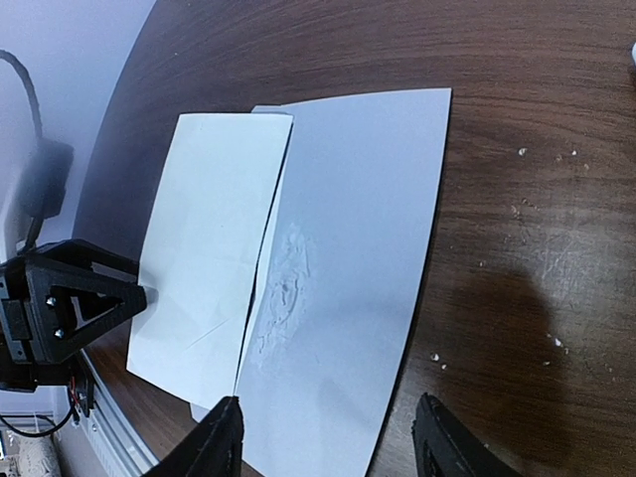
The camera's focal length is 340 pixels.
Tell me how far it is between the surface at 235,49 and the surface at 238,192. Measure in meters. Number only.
0.153
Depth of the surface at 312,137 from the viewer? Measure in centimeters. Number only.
18.3
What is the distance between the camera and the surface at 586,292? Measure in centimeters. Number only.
9.5
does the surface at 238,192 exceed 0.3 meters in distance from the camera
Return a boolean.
False
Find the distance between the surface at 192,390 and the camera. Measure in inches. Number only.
7.5
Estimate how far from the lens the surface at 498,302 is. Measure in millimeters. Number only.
115
